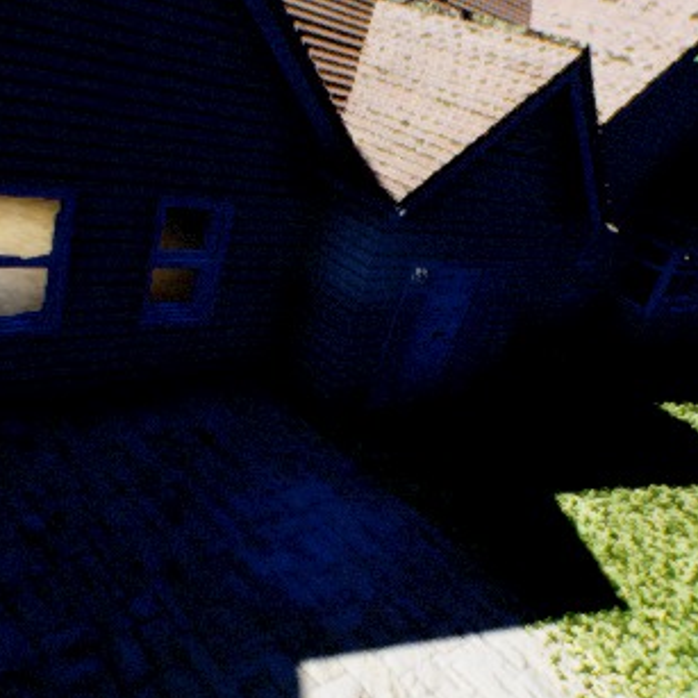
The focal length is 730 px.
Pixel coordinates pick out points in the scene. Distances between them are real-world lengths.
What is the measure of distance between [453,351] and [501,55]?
439 cm

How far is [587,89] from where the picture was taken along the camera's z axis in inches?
382

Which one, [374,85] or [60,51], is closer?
[60,51]

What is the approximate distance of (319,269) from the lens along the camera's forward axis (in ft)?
32.8

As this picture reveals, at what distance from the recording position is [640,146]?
15199mm

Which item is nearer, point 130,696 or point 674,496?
point 130,696

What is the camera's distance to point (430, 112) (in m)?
9.16

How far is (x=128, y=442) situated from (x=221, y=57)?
14.2 feet

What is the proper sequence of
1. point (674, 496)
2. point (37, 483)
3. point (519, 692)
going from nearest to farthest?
point (519, 692) < point (37, 483) < point (674, 496)

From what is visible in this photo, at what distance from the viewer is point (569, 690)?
6578mm

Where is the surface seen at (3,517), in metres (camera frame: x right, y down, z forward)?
(-3.17, 1.55, 6.57)

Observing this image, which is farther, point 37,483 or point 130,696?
point 37,483

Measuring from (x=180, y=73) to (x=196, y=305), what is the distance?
5.25m

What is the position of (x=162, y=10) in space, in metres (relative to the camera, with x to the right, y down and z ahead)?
(-1.83, -3.30, 7.26)

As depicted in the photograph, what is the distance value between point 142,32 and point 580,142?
6.12 metres

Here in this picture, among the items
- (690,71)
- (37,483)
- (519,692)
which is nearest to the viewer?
(519,692)

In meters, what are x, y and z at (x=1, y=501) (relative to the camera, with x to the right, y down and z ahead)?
(-3.27, 1.44, 6.75)

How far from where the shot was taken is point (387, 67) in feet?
33.1

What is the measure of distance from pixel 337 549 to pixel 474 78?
20.0 ft

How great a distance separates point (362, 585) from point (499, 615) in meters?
1.44

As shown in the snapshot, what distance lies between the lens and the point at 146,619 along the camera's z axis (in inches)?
234

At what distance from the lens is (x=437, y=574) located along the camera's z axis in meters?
7.59

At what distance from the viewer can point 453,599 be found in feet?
23.9
